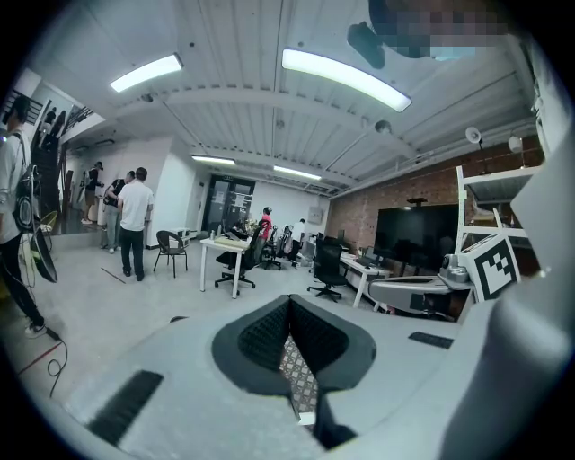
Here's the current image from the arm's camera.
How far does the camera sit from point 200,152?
Approx. 3.10 metres
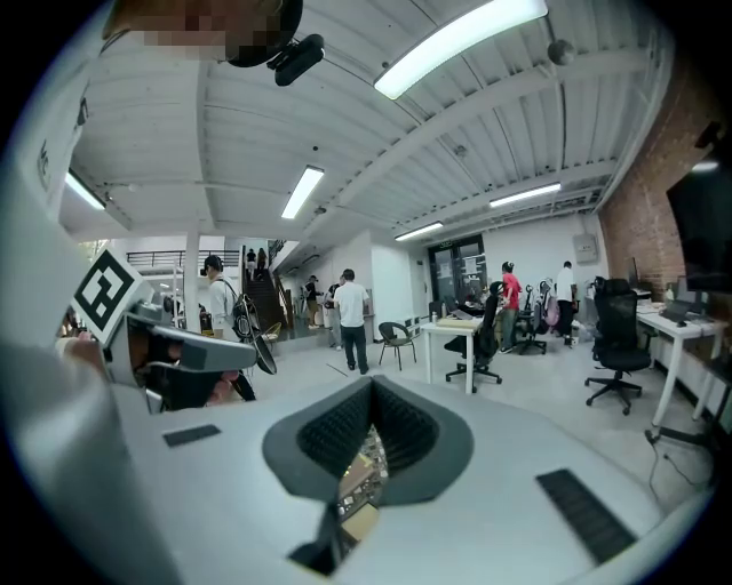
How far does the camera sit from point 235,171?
Approx. 1.59 metres
